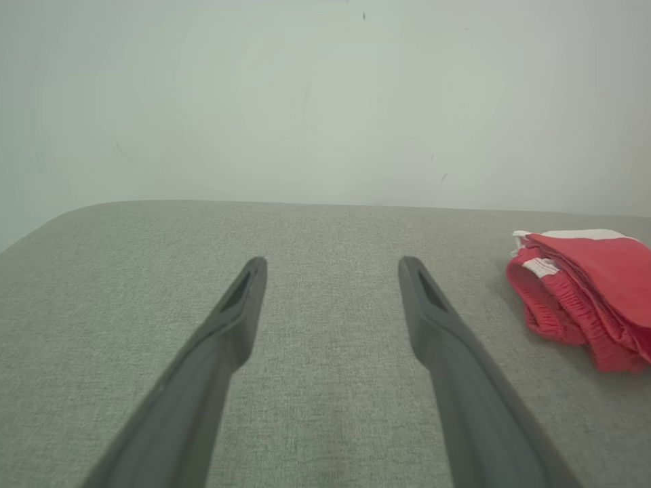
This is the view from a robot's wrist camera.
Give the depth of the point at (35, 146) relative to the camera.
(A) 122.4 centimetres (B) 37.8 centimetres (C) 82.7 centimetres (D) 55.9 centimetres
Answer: D
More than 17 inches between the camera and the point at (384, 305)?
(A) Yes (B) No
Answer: B
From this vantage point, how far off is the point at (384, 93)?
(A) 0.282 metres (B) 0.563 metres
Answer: B
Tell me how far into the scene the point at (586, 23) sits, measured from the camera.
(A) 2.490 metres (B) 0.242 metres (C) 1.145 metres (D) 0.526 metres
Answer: D
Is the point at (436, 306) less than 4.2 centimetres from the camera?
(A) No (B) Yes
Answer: A
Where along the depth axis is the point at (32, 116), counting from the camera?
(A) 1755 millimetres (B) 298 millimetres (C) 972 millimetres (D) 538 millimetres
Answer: D
